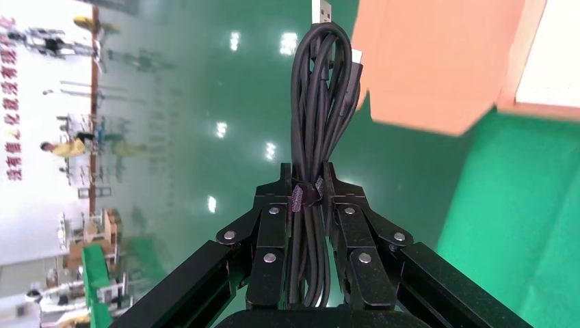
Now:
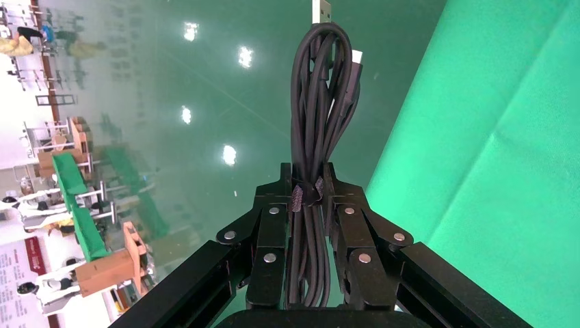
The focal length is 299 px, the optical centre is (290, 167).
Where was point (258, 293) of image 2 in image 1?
on the gripper
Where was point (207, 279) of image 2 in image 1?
on the gripper
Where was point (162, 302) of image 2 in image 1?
on the gripper
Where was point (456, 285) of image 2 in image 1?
on the gripper
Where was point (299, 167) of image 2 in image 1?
on the gripper
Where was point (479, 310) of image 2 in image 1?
on the gripper
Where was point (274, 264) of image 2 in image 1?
on the gripper
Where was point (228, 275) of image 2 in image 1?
on the gripper
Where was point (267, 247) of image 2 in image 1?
on the gripper
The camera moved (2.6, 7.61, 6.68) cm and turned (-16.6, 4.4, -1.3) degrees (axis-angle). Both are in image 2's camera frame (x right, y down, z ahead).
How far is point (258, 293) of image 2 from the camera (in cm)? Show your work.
Match in image 1: it moves with the camera, so can't triangulate
Estimated depth ≈ 8.1 cm
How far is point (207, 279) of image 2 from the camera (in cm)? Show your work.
Match in image 1: it moves with the camera, so can't triangulate
Estimated depth ≈ 9.1 cm
